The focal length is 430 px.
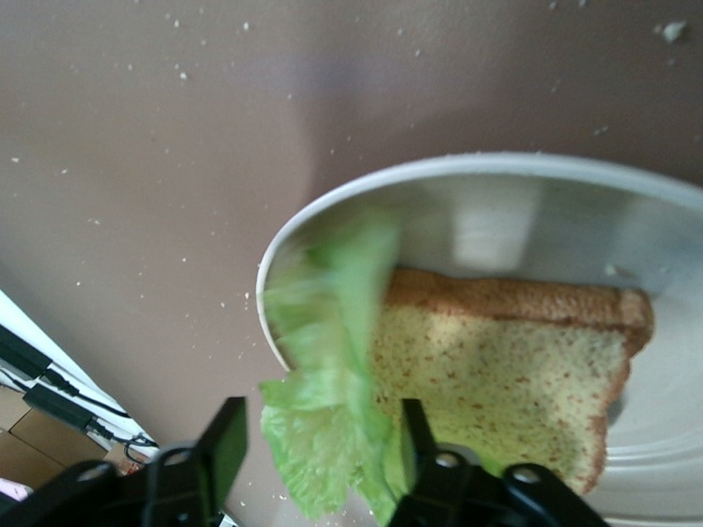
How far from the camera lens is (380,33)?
10.8 cm

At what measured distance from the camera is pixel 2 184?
0.24m

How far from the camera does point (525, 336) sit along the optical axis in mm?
134

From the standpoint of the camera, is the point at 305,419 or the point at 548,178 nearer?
the point at 548,178

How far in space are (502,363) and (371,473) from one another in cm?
6.3

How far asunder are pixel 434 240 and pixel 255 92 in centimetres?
7.5

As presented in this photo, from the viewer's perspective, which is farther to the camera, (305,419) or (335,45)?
(305,419)

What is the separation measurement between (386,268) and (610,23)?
90mm

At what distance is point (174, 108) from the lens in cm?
15.3

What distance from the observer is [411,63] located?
0.11 metres

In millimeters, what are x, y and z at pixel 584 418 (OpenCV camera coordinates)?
(81, 54, 147)

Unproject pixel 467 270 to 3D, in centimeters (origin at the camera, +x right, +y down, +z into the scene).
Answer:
(3.9, 0.2, 14.6)

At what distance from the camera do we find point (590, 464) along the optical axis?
0.16m

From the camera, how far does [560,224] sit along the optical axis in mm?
120

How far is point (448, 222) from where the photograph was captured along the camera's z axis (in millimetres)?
135

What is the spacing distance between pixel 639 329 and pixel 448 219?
0.206ft

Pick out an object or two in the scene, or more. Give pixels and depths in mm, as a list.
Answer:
- plate (615, 220): 112 mm
- lettuce (331, 379): 155 mm
- grainy brown bread slice (505, 379): 150 mm

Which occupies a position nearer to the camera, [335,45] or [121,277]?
[335,45]
